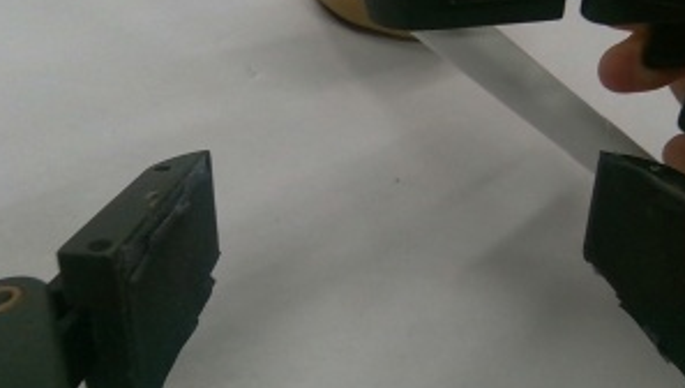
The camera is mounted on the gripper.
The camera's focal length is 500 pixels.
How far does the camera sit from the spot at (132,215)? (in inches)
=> about 2.8 in
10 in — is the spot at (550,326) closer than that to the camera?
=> yes
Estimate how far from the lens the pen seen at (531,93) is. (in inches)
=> about 4.4 in
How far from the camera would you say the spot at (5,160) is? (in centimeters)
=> about 13.1 cm
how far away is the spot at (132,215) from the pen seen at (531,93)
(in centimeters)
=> about 8.7 cm
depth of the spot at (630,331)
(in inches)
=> about 7.1 in
